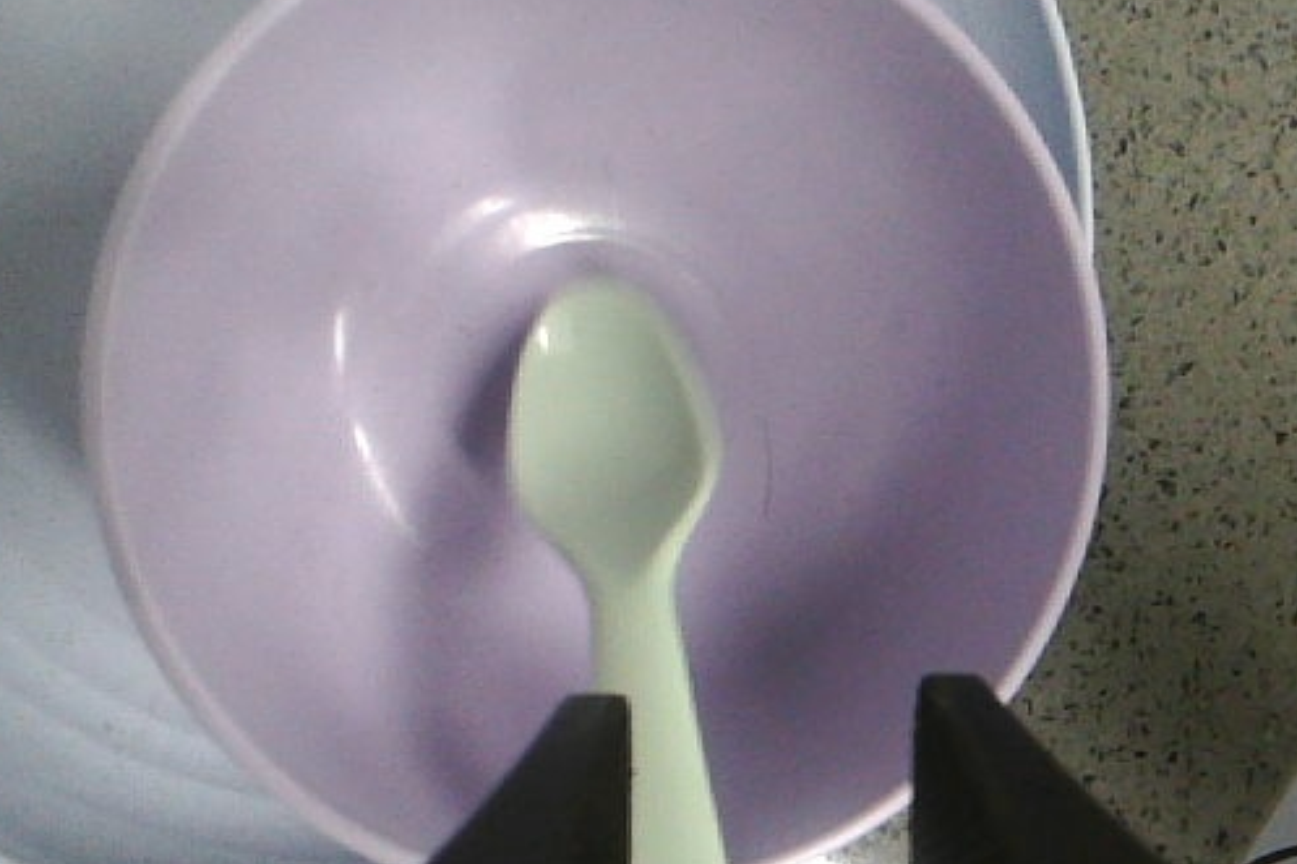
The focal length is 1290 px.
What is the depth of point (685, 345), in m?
0.210
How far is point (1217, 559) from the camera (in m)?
0.239
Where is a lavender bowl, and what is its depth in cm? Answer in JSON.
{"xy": [525, 90], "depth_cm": 18.4}
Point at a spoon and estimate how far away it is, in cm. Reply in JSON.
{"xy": [614, 437], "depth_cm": 19.7}
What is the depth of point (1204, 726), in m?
0.238
